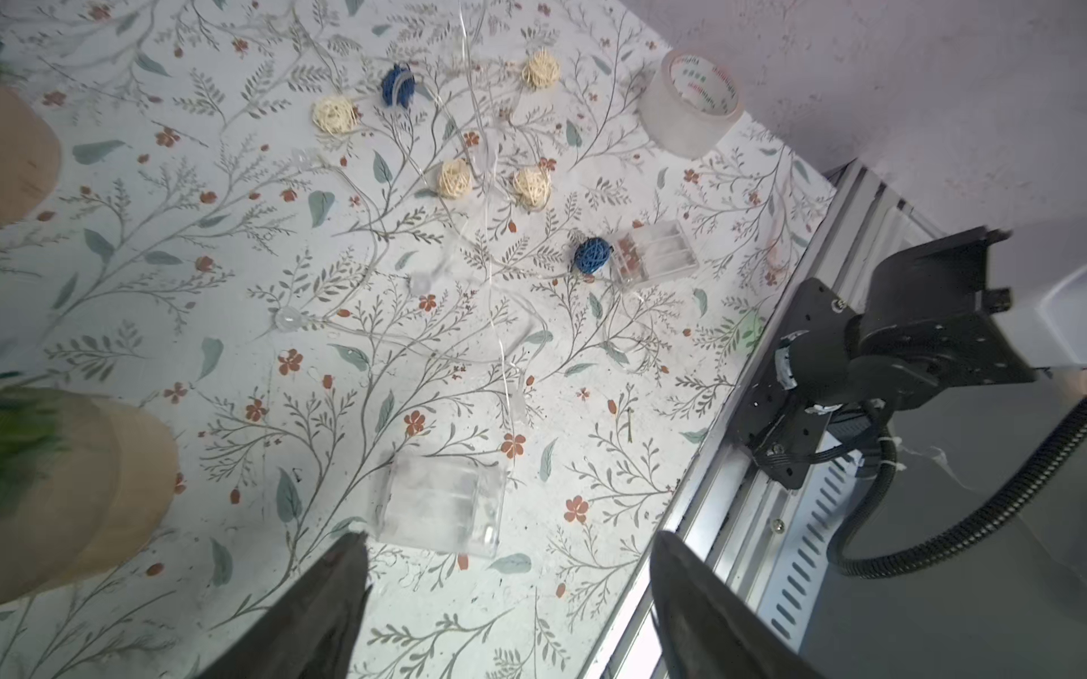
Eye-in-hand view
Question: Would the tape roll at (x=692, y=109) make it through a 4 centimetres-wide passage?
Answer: No.

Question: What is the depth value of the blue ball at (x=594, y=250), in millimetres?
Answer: 320 millimetres.

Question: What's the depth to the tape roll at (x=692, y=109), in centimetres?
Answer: 36.9 centimetres.

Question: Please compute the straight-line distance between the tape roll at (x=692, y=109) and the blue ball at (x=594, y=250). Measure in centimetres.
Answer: 18.2 centimetres.

